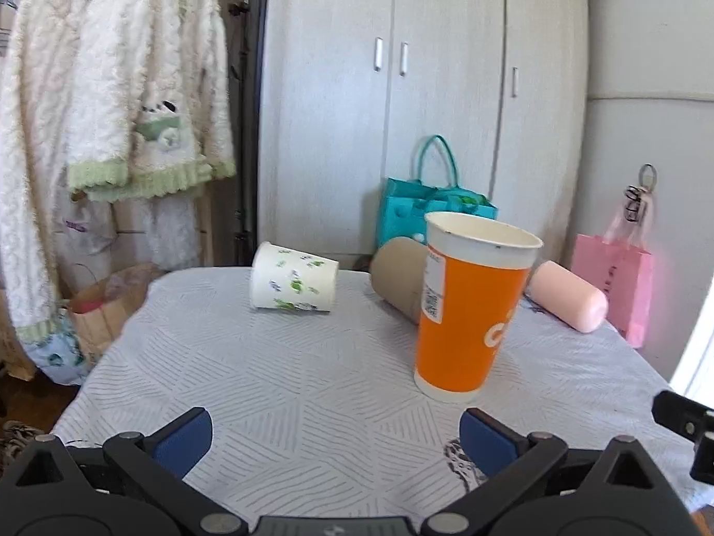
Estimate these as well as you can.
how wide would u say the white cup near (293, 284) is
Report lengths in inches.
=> 2.4 inches.
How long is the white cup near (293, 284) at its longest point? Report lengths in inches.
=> 3.4 inches.
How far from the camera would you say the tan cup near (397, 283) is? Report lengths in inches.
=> 15.6 inches.
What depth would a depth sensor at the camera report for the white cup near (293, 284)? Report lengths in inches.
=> 14.9 inches.
